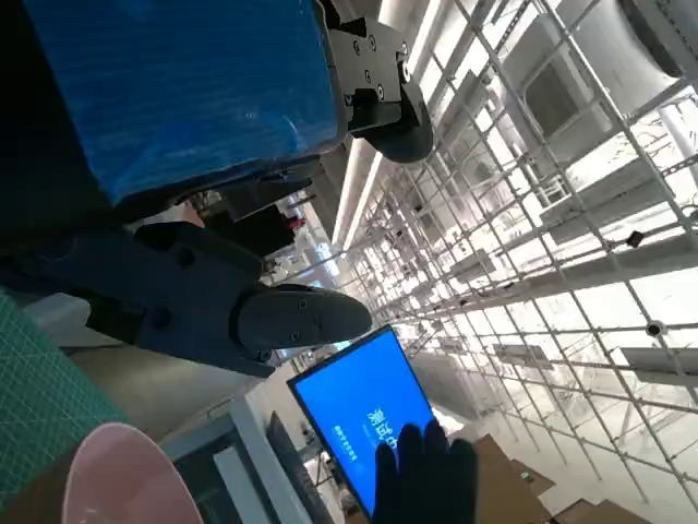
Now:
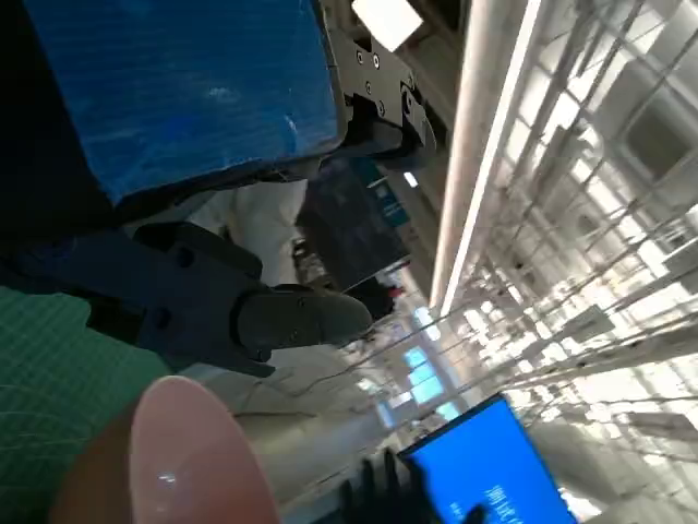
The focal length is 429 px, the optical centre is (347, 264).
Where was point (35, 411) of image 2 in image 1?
out of view
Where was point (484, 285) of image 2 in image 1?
[385, 225]
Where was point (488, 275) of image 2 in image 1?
[389, 215]
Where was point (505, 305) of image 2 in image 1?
[402, 245]
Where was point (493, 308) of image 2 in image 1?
[391, 247]
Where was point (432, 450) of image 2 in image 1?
[321, 377]
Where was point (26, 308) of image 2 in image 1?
out of view
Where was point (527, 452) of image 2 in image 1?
[408, 378]
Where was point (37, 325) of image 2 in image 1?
out of view
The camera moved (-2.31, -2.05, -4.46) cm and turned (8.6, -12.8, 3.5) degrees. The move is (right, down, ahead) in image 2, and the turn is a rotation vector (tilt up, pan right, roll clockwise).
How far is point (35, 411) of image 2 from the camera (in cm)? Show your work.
In image 1: out of view, so can't triangulate
Depth by eye ≈ 28.9 cm
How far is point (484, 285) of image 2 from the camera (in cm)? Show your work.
In image 1: (385, 225)
Lens distortion: small
Without the rotation = (385, 225) rotated by (-8.6, 12.8, -3.5) degrees = (485, 284)
Parallax in x = 485 − 484 = 1 px, too small to triangulate
Depth by eye ≈ 603.6 cm
